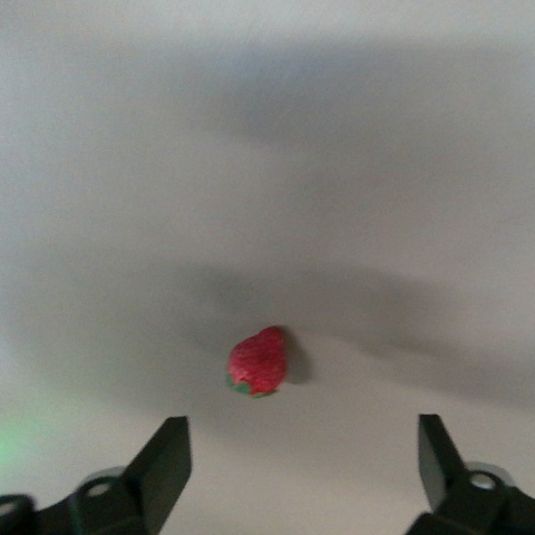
How wide is the strawberry where the fingers would close on it in inches? Number only.
1.2
How far away from the viewer does the strawberry sit in inches? Number only.
9.0
